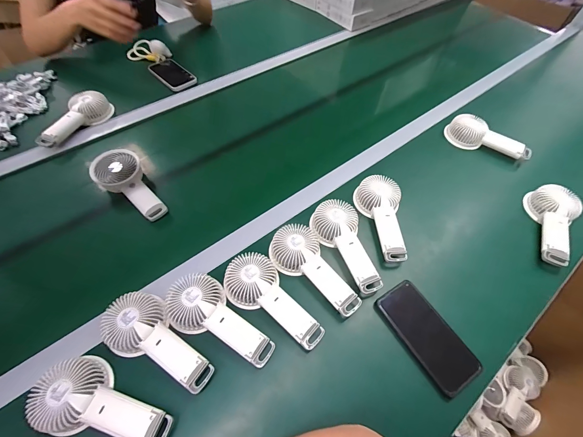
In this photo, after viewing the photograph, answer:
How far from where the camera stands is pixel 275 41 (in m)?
1.07

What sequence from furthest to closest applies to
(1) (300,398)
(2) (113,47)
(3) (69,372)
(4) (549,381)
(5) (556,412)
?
1. (2) (113,47)
2. (4) (549,381)
3. (5) (556,412)
4. (1) (300,398)
5. (3) (69,372)

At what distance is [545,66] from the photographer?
101.4 centimetres

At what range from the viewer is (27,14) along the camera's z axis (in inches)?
29.72

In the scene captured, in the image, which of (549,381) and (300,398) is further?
(549,381)

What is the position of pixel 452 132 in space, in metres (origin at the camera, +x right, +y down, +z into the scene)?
(0.387, -0.207, 0.687)

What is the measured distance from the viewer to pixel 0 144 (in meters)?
0.60

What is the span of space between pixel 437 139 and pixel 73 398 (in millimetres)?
820

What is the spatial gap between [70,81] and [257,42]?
0.62 meters

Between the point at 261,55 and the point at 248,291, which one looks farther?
the point at 261,55

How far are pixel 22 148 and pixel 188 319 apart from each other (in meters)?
0.58

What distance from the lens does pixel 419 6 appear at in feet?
3.63

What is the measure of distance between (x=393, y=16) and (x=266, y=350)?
1207 millimetres

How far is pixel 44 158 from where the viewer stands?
58.5cm

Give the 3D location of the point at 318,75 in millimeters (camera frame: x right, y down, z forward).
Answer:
(98, -524, 1041)

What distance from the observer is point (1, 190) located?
0.53 m

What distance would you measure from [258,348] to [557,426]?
88.0 cm

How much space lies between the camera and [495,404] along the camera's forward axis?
810mm

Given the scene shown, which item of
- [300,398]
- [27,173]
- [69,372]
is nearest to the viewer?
[69,372]

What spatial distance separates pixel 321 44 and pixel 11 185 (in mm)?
941

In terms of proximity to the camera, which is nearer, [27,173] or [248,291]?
[248,291]

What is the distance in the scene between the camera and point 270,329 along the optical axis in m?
0.47

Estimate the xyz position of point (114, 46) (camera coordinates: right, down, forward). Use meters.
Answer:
(-0.652, -0.633, 1.049)
